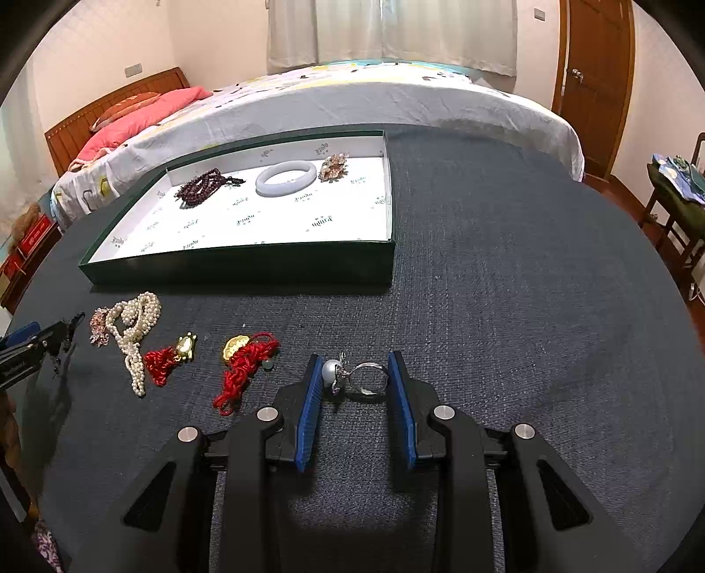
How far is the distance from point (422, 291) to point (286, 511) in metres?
0.147

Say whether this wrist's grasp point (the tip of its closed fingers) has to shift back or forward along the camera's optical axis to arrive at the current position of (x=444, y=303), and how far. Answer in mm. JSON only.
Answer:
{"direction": "forward", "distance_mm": 32}

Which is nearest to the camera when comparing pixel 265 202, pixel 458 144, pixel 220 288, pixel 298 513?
pixel 298 513

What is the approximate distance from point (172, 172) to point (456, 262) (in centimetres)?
41.1

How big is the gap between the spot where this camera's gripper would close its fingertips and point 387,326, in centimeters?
3.5

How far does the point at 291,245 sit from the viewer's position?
148 millimetres

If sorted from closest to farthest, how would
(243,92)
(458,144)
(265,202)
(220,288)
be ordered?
1. (220,288)
2. (265,202)
3. (458,144)
4. (243,92)

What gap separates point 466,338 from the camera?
14.4 cm

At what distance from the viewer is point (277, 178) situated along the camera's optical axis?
0.284 metres

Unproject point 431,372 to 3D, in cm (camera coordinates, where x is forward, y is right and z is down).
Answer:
(13.4, 4.0, 4.0)

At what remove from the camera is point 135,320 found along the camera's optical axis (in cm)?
16.8

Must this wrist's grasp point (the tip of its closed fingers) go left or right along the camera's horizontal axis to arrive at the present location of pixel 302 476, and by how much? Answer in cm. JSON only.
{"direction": "left", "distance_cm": 2.6}

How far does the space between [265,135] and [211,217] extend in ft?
1.097

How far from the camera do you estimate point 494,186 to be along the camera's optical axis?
0.260 metres

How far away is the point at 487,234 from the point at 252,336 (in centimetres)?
19.5

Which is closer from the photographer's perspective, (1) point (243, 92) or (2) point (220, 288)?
(2) point (220, 288)

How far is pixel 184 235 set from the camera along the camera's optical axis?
9.14 inches

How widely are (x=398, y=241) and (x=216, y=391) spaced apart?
16.2 centimetres

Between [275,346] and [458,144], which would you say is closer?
[275,346]

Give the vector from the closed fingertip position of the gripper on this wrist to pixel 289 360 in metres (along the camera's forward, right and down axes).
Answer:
(0.014, -0.038, -0.001)

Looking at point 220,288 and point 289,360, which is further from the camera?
point 220,288

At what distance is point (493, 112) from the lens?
38.2 centimetres

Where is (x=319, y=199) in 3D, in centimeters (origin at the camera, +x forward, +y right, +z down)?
(24.2, -3.4, -9.1)

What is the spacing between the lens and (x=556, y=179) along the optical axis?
0.295 m

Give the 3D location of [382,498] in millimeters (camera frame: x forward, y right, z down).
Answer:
(95, 12, 90)

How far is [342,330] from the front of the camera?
154 millimetres

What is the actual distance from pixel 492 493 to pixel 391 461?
5.4 centimetres
